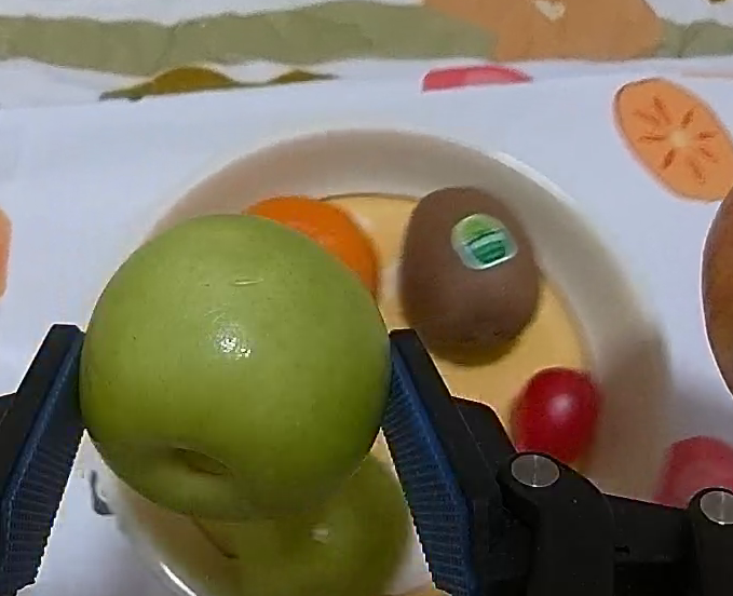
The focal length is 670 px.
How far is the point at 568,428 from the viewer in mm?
212

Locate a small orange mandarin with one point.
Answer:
(327, 235)

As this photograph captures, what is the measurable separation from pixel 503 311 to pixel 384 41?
16.66 inches

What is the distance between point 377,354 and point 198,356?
0.103 feet

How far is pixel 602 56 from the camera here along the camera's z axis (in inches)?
24.20

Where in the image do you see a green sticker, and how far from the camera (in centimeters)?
(483,240), 22.3 centimeters

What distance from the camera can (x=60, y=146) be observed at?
0.889ft

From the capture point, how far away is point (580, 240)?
25.1 cm

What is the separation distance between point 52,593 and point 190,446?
14.1 centimetres

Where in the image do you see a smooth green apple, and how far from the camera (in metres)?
[235,360], 0.089 metres

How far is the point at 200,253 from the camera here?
9.5 cm

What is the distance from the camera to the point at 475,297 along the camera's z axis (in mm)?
219

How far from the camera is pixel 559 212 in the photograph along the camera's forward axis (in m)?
0.25

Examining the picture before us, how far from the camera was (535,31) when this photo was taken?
0.61m

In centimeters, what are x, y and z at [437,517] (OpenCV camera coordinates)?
(1.1, 3.0, 8.8)

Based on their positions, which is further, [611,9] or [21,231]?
[611,9]

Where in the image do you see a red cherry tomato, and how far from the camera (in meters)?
(559, 414), 0.213 meters

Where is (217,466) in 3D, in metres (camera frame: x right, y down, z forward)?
(-0.021, 0.026, 0.097)

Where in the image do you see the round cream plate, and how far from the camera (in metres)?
(579, 231), 0.251 metres

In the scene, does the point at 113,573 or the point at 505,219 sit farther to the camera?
the point at 505,219

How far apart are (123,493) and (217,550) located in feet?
0.11

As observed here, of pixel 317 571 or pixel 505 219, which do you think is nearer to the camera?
pixel 317 571
